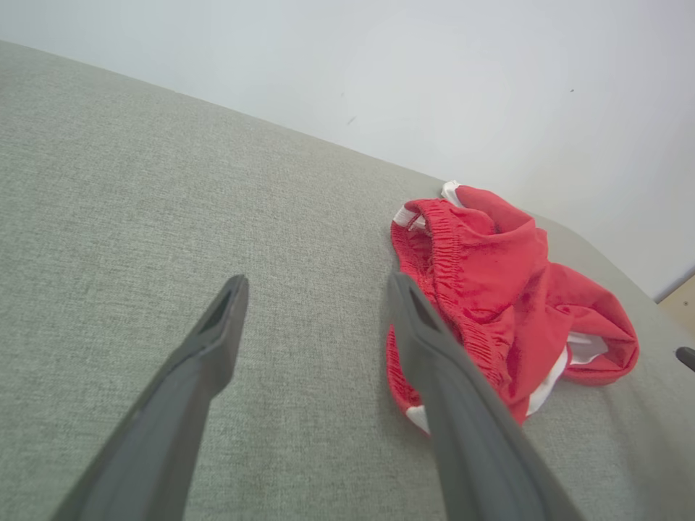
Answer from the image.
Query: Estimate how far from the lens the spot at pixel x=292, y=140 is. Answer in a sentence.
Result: Seen from the camera, the spot at pixel x=292, y=140 lies at a depth of 39.8 cm.
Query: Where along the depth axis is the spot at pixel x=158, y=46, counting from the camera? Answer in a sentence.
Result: In camera coordinates, the spot at pixel x=158, y=46 has a depth of 50.2 cm.
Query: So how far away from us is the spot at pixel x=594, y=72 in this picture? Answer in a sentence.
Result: From the look of it, the spot at pixel x=594, y=72 is 69.4 cm from the camera.
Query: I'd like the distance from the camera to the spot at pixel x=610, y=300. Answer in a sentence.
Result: The depth of the spot at pixel x=610, y=300 is 27.2 cm.
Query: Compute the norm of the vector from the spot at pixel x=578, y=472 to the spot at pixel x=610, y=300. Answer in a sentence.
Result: The spot at pixel x=610, y=300 lies at a distance from the spot at pixel x=578, y=472 of about 12.5 cm.
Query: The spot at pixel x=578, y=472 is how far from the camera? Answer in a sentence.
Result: The depth at the spot at pixel x=578, y=472 is 22.7 cm.
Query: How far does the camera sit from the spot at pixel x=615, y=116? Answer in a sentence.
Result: The spot at pixel x=615, y=116 sits 76.1 cm from the camera.
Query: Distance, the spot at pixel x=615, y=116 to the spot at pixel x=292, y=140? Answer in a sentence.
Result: The distance from the spot at pixel x=615, y=116 to the spot at pixel x=292, y=140 is 72.8 cm.
